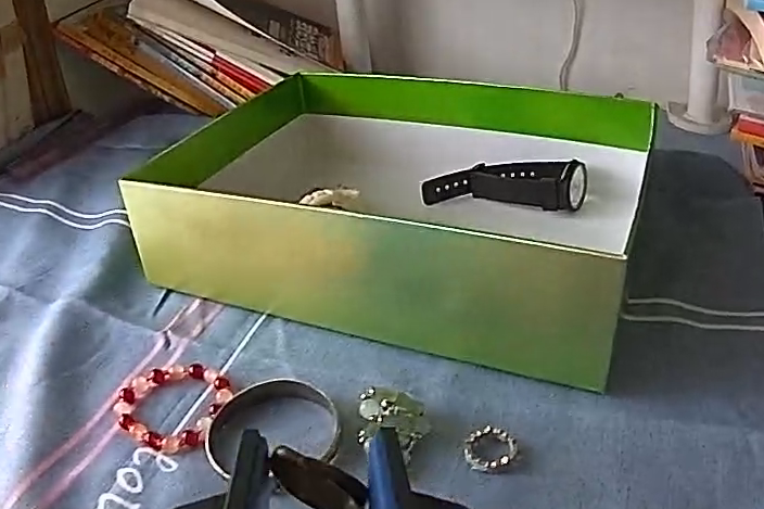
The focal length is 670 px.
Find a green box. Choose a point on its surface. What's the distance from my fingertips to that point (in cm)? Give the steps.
Where the fingertips would meet: at (328, 464), depth ≈ 12.9 cm
Green box: at (387, 270), depth ≈ 30.5 cm
Forward = object depth - fingertip depth = 30.5 - 12.9 = 17.6 cm
Right of the fingertips ≈ 2.9 cm
Down from the fingertips ≈ -4.1 cm
Total distance = √(forward² + right² + down²) = √(17.6² + 2.9² + (-4.1)²) = 18.3 cm
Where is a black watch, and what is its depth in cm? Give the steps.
Pixel: (512, 186)
Edge pixels: (421, 186), (586, 186)
Size in pixels = 586 - 421 = 165 px
True size ≈ 11.2 cm
Depth = focal length × true size / size in pixels = 670 × 11.2 / 165 = 45.5 cm
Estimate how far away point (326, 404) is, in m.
0.299
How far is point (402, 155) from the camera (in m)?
0.483
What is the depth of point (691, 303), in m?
0.325
